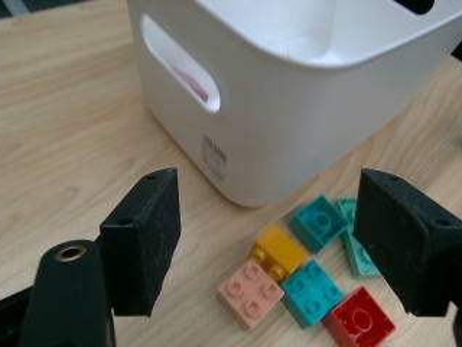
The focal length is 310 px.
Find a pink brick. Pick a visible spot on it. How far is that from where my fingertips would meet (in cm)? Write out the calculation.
Where the fingertips would meet: pixel (265, 194), depth ≈ 11.4 cm
Pink brick: pixel (251, 294), depth ≈ 20.0 cm
Ahead = object depth − fingertip depth = 20.0 − 11.4 = 8.6 cm
Right of the fingertips ≈ -0.1 cm
Down from the fingertips ≈ 6.9 cm
Total distance = √(ahead² + right² + down²) = √(8.6² + (-0.1)² + 6.9²) = 11.0 cm
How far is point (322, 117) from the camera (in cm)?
16.5
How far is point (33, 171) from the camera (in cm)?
24.4
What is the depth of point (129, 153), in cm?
26.7
